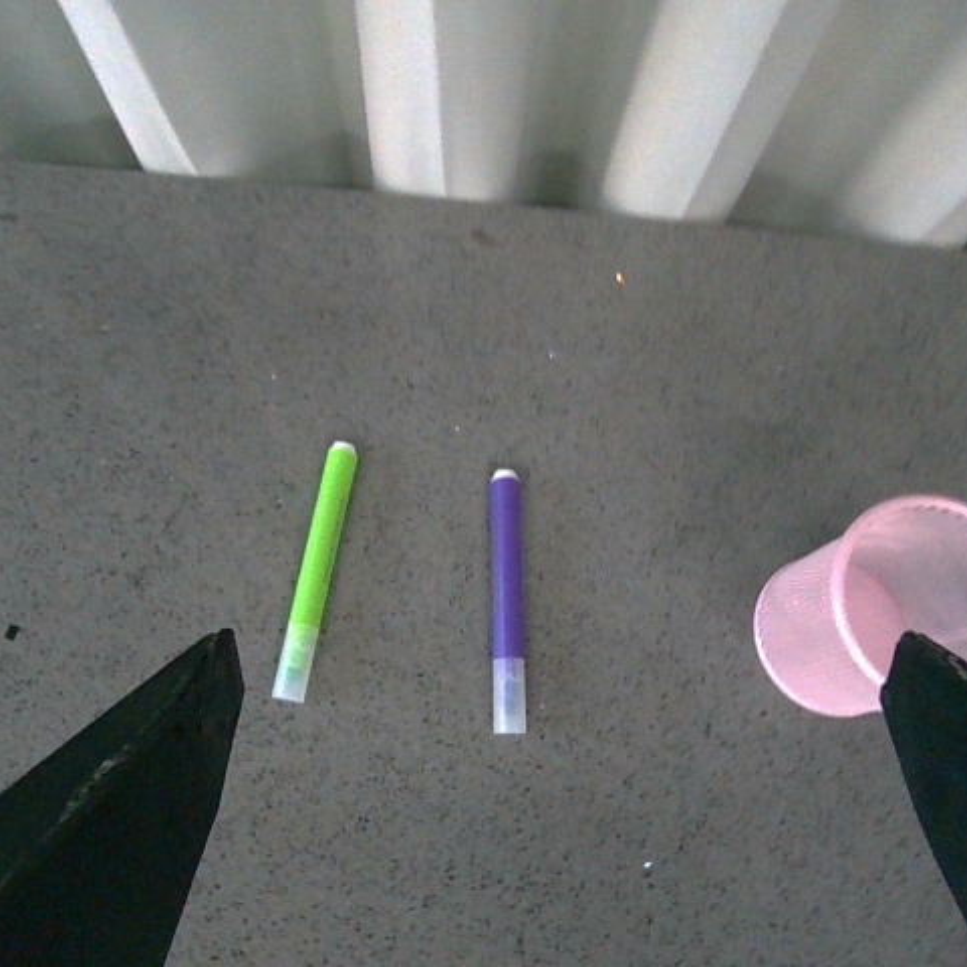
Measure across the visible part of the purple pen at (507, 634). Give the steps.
Physical size ≈ 12.9 cm
Edges: (506, 470), (509, 732)
Size in pixels = √((509 - 506)² + (732 - 470)²) = 262 px
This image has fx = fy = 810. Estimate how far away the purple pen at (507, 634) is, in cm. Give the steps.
Distance = focal length × physical size / size in pixels = 810 × 12.9 / 262 = 39.9 cm
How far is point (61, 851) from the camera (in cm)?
6.4
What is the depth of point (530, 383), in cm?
44.6
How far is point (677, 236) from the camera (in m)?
0.49
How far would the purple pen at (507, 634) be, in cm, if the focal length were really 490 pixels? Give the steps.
Distance = focal length × physical size / size in pixels = 490 × 12.9 / 262 = 24.1 cm
